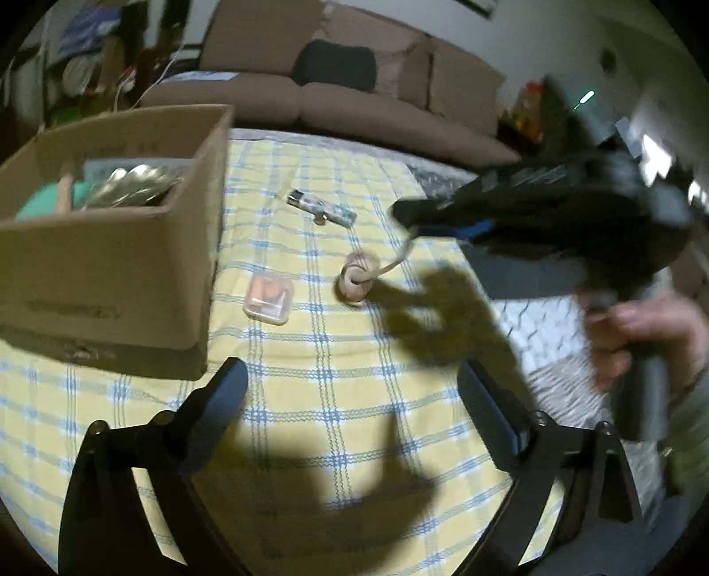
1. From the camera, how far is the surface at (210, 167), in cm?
Maybe 12.3 centimeters.
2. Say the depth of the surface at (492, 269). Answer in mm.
The surface at (492, 269) sits about 330 millimeters away.
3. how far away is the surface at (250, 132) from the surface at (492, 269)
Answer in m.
About 0.456 meters, straight-line.
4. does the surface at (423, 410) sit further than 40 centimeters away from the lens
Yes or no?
no
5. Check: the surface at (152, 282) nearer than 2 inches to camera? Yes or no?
no
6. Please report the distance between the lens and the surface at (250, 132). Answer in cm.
41.2 centimeters from the camera.
